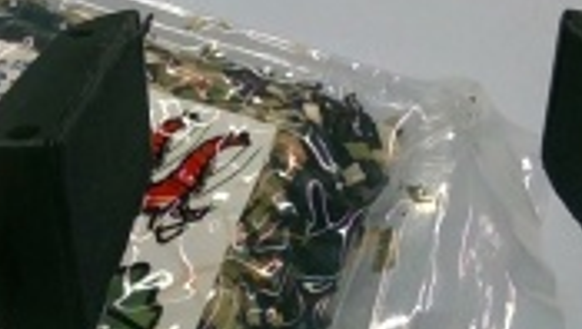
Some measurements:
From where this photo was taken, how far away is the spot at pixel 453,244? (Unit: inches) 7.4 in.
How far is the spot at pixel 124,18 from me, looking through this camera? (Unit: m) 0.103 m.
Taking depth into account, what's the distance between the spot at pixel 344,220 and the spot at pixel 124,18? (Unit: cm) 10.4 cm.
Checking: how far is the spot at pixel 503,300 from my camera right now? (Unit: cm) 17.8 cm.
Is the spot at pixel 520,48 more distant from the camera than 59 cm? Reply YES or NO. NO.
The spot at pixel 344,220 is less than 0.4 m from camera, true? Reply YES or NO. YES.
